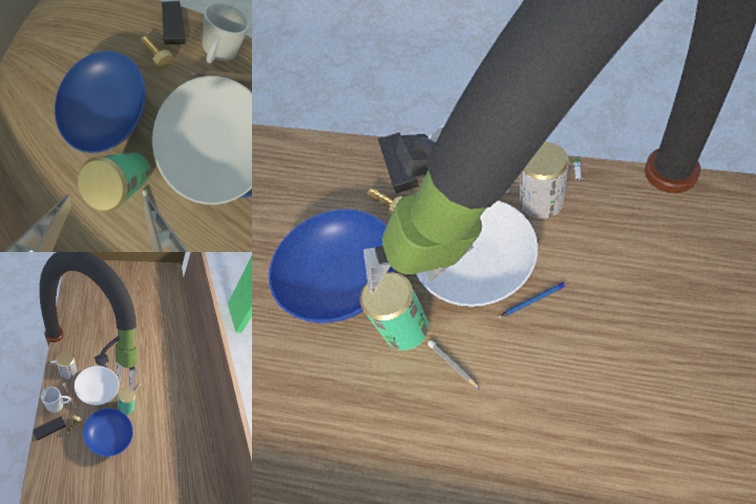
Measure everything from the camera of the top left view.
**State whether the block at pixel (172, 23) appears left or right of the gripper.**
right

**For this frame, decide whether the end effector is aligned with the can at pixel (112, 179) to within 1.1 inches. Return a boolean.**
true

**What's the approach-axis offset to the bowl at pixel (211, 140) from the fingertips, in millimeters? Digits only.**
99

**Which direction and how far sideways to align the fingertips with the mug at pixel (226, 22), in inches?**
right: 8.0

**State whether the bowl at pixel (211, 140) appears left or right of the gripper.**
right

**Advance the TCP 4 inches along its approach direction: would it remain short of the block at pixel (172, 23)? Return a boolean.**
true

